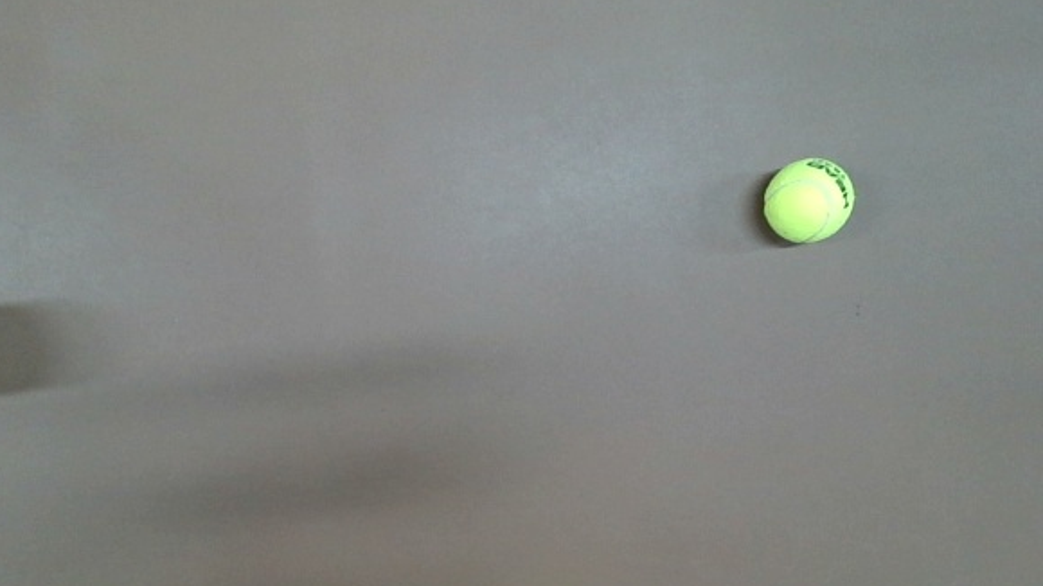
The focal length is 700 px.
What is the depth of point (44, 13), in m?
0.570
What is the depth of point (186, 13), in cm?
57.0
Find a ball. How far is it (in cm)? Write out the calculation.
Location: (810, 200)
Edge pixels: (809, 159), (809, 241)
Span in pixels = 241 − 159 = 82 px
True span ≈ 6.5 cm
Depth = focal length × true span / span in pixels = 700 × 6.5 / 82 = 55.5 cm
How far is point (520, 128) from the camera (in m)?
0.587
